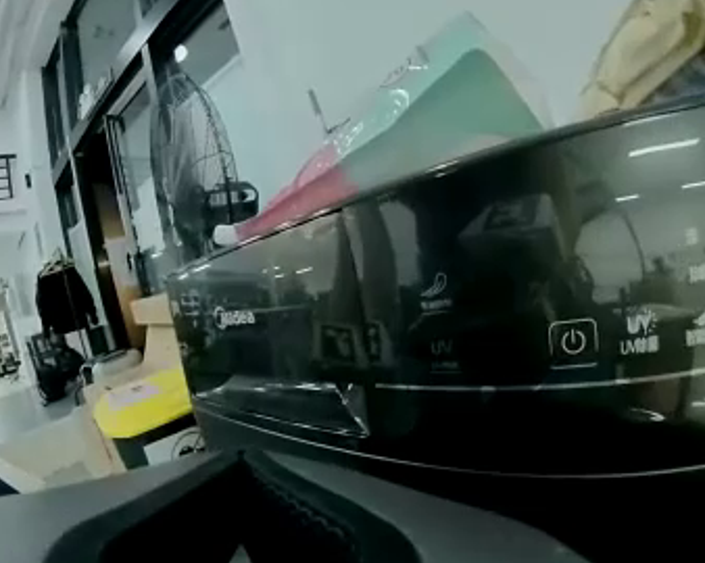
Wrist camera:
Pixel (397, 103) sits 6.0 in from the camera.
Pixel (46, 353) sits 96.5 in from the camera.
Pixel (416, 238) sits 5.6 in from the camera.
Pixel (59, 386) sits 87.3 in from the camera.
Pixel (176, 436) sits 26.1 in from the camera.
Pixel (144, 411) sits 25.1 in from the camera.
